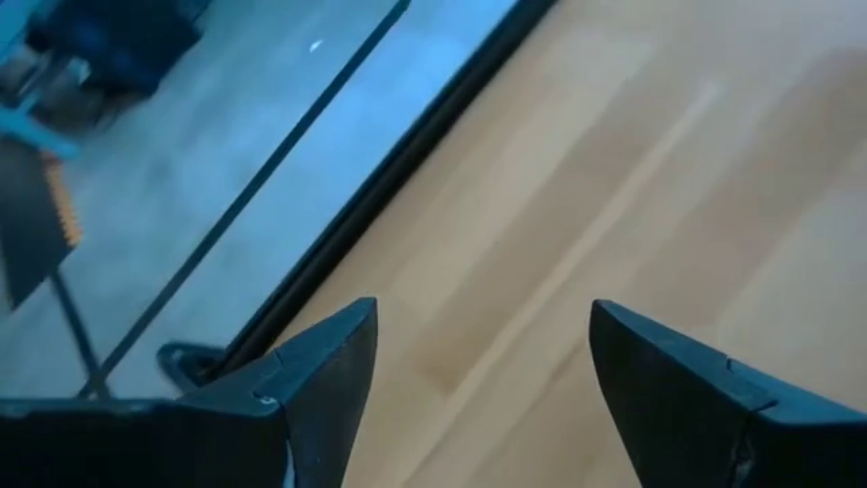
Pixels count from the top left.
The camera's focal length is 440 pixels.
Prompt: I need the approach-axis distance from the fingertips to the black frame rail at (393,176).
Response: approx. 27cm

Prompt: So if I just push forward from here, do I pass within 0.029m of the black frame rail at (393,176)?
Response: no

